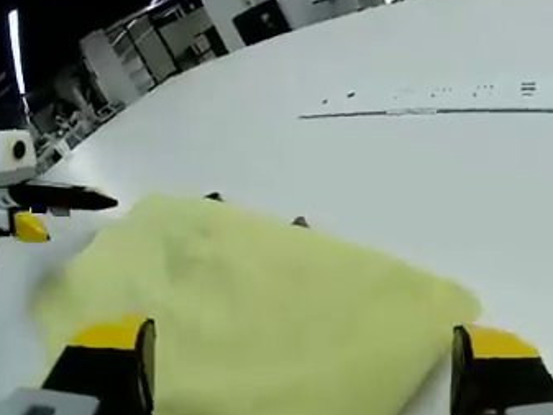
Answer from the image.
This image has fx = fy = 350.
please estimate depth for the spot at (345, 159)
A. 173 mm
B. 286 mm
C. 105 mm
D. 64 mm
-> B
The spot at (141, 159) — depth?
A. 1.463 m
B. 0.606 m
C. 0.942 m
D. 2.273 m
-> B
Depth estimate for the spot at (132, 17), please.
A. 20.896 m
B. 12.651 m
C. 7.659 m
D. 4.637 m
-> D
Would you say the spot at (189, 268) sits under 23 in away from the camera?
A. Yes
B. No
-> A
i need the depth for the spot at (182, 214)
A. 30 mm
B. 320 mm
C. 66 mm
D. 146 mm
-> B
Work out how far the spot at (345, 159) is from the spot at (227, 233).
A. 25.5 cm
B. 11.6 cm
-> B
